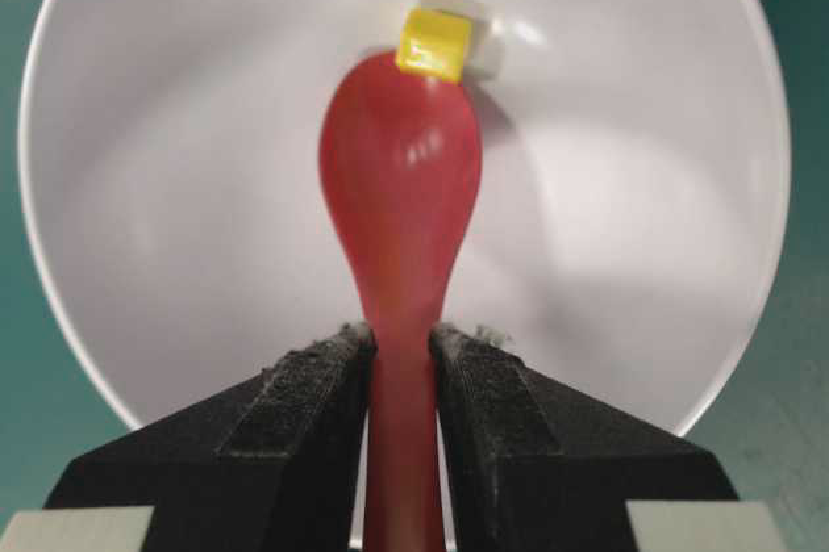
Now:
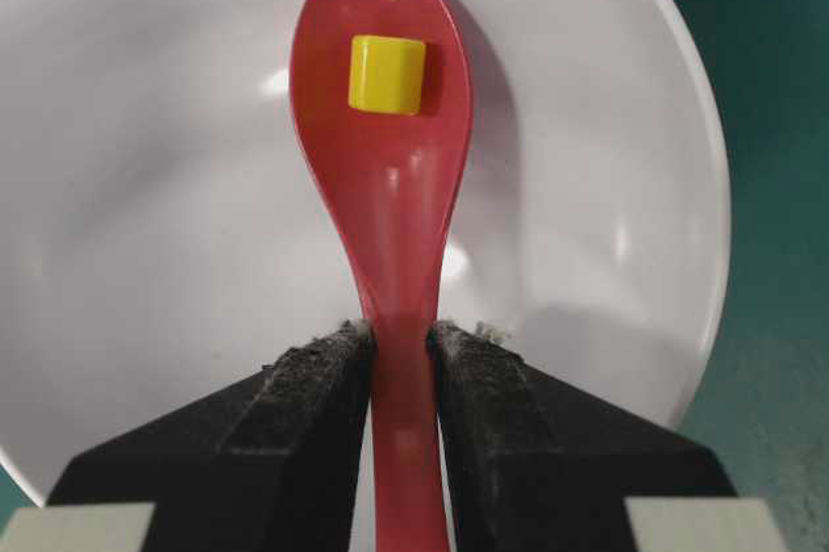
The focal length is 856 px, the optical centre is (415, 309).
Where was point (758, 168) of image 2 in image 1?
[815, 105]
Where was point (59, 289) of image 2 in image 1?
[150, 236]
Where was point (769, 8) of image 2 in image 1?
out of view
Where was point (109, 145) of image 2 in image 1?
[190, 98]
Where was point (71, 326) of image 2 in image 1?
[161, 269]
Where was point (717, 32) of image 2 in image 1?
out of view
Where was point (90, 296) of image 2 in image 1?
[176, 241]
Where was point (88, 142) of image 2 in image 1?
[171, 97]
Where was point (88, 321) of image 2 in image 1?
[176, 264]
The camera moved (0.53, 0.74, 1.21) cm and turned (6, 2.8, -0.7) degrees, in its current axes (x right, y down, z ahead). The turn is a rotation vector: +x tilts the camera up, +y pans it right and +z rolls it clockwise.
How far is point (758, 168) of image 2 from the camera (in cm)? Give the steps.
In image 1: (815, 105)
Lens distortion: small
Without the rotation = (815, 105) rotated by (-6, -2.8, 0.7) degrees = (760, 205)
Disparity in y = 205 − 168 = 37 px
Pixels from centre = 205 − 309 = -104 px
Depth = (focal length × move down − pixels from centre × move ahead) ÷ disparity = (856 × 0.74 − (-104) × 1.21) ÷ 37 = (633.44 − (-125.84)) ÷ 37 = 759.28 ÷ 37 = 20.5 cm
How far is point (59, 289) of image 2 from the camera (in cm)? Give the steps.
In image 1: (150, 236)
Lens distortion: small
Without the rotation = (150, 236) rotated by (-6, -2.8, 0.7) degrees = (105, 322)
Disparity in x = 105 − 59 = 46 px
Pixels from centre = 105 − 415 = -310 px
Depth = (focal length × move right − pixels from centre × move ahead) ÷ disparity = (856 × 0.53 − (-310) × 1.21) ÷ 46 = (453.68 − (-375.1)) ÷ 46 = 828.78 ÷ 46 = 18.0 cm
